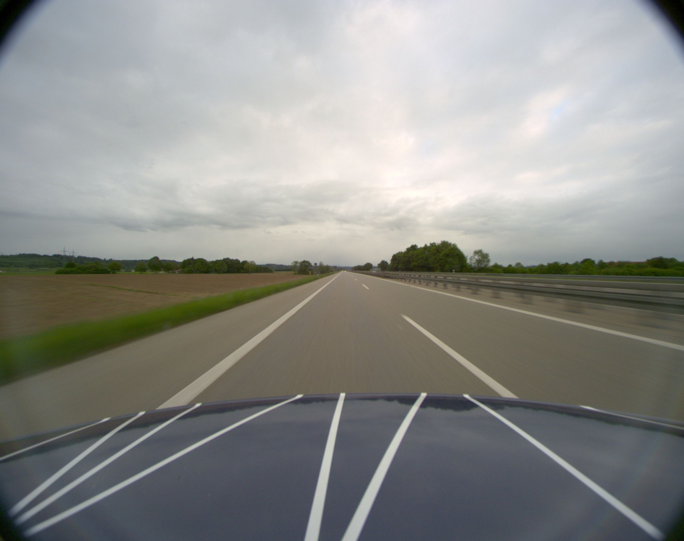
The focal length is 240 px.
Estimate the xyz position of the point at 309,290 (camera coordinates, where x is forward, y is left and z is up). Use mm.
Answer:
(20875, 2953, -1465)

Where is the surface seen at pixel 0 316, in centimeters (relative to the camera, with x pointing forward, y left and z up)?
(1854, 2648, -331)

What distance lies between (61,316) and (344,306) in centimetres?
2354

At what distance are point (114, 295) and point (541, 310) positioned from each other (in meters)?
45.6

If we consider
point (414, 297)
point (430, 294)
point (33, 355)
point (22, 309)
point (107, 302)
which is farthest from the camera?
point (107, 302)

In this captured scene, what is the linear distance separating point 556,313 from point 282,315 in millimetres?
9995

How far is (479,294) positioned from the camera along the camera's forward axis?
15.3 metres

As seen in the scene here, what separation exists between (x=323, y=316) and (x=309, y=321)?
93 centimetres

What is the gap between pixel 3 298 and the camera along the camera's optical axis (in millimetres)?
29045

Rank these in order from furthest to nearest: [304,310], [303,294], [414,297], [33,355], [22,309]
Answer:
[22,309] > [303,294] > [414,297] > [304,310] > [33,355]

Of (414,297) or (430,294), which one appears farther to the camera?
(430,294)

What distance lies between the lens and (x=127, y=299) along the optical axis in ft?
93.4

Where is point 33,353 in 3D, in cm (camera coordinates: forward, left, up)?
(431, 555, -143)

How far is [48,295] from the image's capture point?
32.5 m

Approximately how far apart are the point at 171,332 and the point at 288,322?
11.0 feet

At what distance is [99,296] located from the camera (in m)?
31.4

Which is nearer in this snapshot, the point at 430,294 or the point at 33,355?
the point at 33,355

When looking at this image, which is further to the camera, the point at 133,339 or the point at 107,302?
the point at 107,302

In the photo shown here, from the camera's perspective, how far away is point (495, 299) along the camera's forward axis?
12.4m

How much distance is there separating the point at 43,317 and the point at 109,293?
66.4ft

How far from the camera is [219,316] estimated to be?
374 inches

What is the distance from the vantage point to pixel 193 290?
146 ft

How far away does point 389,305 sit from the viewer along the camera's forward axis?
36.7 feet
